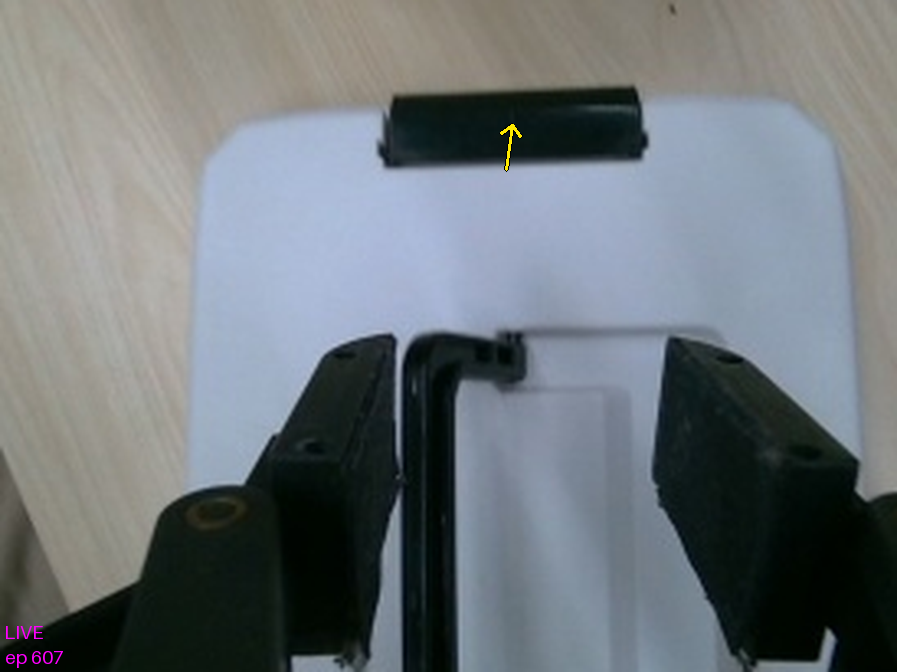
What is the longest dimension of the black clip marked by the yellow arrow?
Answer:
2.7 inches.
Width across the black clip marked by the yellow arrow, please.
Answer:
0.7 inches.
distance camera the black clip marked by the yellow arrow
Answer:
7.4 inches.
